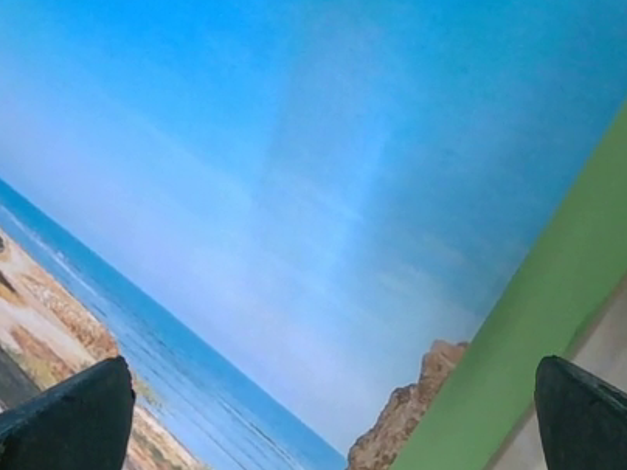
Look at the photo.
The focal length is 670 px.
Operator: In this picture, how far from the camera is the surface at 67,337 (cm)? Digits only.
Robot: 28.2
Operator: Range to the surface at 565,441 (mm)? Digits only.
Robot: 124
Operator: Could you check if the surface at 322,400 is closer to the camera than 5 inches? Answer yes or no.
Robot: no
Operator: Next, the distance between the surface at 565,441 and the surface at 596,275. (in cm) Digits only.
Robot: 6.1
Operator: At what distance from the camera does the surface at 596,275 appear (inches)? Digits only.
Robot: 6.7
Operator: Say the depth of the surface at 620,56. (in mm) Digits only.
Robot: 159
